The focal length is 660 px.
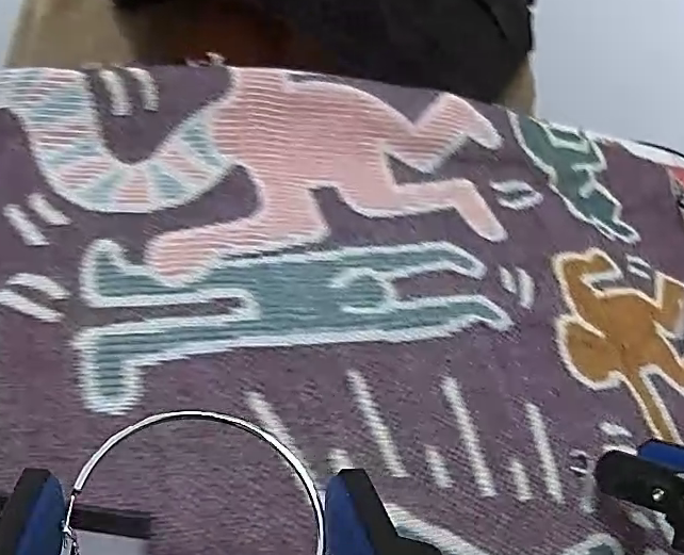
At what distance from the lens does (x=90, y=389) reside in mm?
239

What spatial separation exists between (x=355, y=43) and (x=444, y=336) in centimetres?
35.7

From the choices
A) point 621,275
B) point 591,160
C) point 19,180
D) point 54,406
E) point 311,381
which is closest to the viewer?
point 54,406

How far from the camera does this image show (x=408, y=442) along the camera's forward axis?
273 millimetres

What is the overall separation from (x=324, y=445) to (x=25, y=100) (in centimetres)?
25.0

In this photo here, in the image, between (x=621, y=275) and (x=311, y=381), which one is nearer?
(x=311, y=381)

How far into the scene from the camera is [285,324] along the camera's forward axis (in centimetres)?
29.9

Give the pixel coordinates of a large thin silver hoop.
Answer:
(296, 489)

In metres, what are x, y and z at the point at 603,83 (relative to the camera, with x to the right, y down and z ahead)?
(0.495, -0.351, 1.109)

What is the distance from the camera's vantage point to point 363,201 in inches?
15.38

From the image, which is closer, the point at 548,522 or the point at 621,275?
the point at 548,522

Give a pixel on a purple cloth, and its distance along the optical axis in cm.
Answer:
[291, 265], 32.8 cm

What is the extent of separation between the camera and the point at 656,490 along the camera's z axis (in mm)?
229

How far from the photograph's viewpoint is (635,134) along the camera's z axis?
1.06m

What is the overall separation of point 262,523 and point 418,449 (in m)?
0.08

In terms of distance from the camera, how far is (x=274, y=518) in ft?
0.75

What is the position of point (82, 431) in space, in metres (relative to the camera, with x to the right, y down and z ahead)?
(-0.095, 0.058, 0.225)

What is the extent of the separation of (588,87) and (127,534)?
120.1 centimetres

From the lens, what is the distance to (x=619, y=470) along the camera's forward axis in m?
0.25
